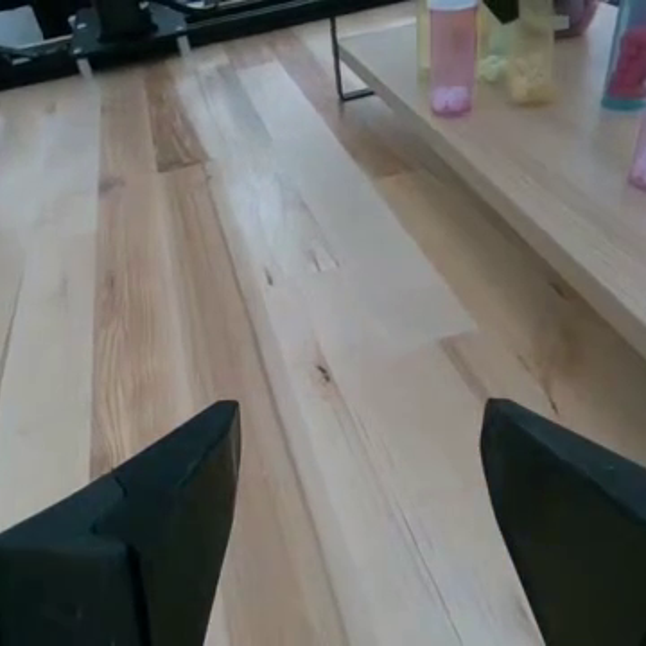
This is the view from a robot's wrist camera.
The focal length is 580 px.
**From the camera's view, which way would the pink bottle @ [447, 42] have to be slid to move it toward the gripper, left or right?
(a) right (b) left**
b

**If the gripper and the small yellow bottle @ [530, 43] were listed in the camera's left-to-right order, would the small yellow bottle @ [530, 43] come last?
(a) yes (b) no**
a

